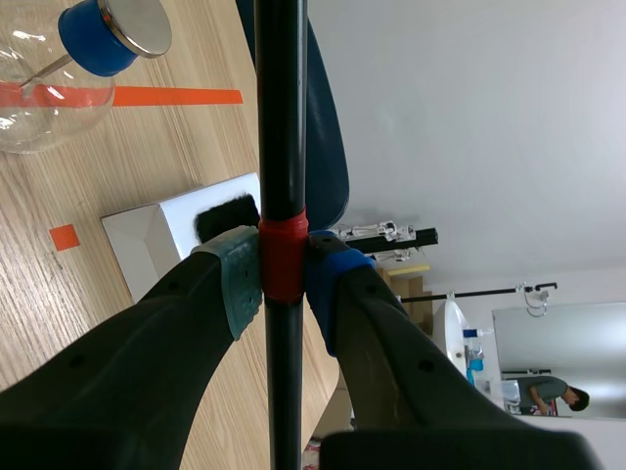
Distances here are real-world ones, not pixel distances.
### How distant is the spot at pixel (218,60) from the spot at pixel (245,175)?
0.22m.

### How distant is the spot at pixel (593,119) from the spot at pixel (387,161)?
0.77m.

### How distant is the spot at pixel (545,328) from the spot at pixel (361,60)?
2.08m.

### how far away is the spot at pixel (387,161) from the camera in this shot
1.70m.

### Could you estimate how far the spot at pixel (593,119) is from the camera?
1.38m.

